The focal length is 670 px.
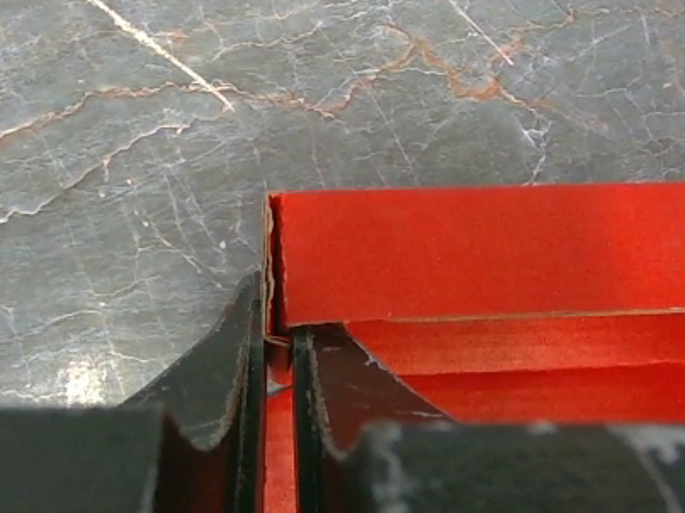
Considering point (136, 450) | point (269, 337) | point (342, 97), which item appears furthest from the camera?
point (342, 97)

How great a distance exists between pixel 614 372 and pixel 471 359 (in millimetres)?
42

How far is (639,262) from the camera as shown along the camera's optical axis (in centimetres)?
11.3

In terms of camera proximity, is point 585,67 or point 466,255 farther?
point 585,67

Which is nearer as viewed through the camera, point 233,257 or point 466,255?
point 466,255

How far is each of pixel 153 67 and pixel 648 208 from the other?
0.139 m

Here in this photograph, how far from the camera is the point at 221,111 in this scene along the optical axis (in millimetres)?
191

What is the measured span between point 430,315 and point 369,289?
0.034 ft

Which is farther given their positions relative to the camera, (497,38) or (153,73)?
(497,38)

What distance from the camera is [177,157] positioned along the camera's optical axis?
0.613ft

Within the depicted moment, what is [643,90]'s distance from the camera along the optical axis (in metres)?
0.216

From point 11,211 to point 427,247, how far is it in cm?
12.5

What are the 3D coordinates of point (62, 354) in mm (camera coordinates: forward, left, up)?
(173, 75, -26)

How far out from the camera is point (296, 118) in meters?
0.195

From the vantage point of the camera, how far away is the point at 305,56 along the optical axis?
0.650 ft

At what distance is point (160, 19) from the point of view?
0.192 meters

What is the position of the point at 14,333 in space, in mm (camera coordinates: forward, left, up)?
(172, 87, -21)

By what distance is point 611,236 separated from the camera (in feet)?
0.371

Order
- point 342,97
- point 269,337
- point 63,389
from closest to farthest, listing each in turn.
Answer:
point 269,337
point 63,389
point 342,97

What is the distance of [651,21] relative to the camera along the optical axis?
22.1cm

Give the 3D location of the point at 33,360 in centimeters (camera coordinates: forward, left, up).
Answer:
(17.2, 8.2, -2.8)

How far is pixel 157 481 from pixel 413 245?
72mm

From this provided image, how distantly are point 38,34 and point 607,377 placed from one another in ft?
0.619
